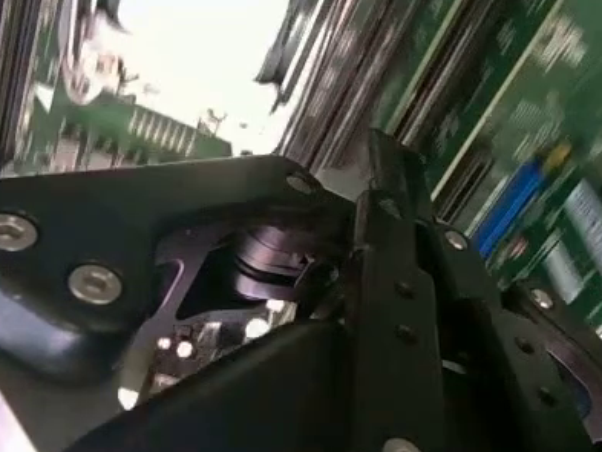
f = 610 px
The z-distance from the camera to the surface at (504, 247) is 193 millimeters.
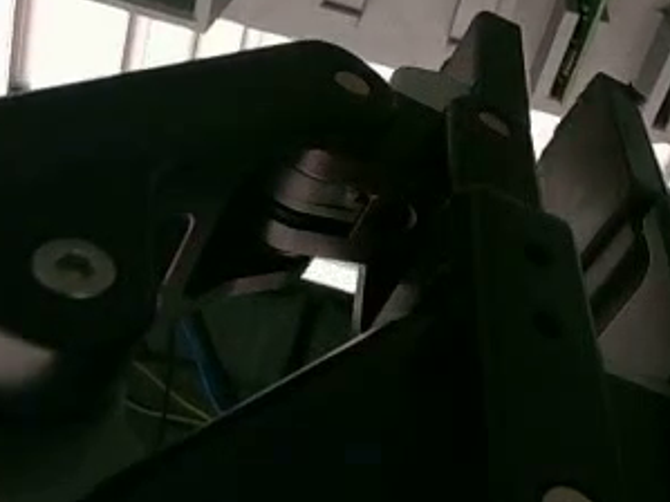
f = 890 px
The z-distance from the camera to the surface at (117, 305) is 76 millimeters.
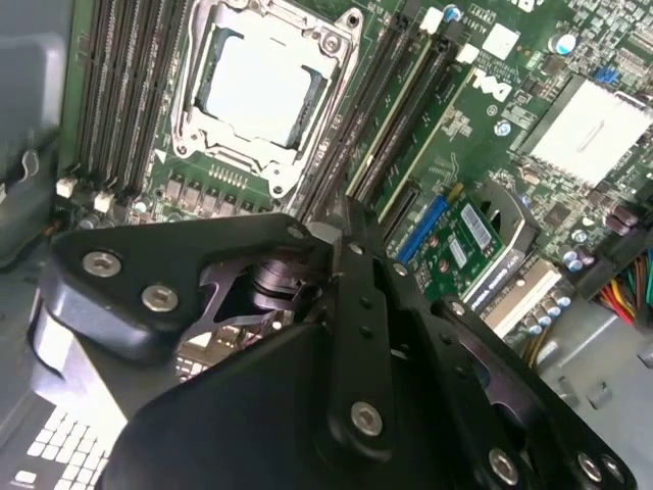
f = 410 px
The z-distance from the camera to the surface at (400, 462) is 67 millimeters.
